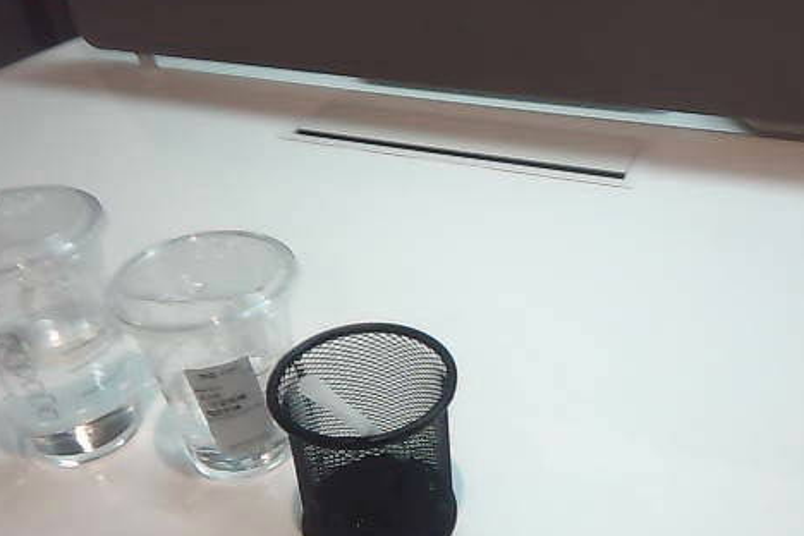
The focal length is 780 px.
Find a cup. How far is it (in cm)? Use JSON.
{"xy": [200, 299], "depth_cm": 38.8}
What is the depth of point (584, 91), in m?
0.866
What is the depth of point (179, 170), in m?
0.806
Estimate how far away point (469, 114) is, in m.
0.903
